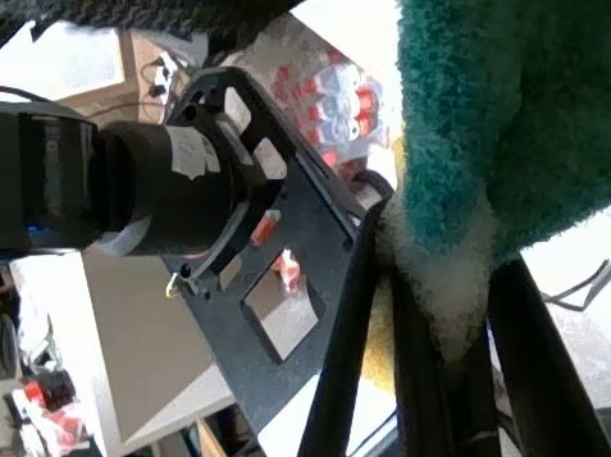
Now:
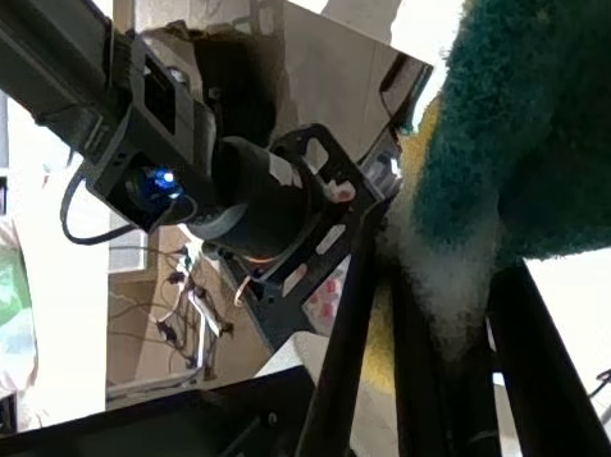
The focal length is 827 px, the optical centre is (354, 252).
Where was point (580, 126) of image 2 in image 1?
on the gripper
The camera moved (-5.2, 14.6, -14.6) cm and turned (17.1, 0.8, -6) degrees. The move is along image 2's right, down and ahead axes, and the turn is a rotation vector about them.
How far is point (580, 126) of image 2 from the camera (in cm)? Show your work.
In image 1: it moves with the camera, so can't triangulate
Depth ≈ 10.7 cm
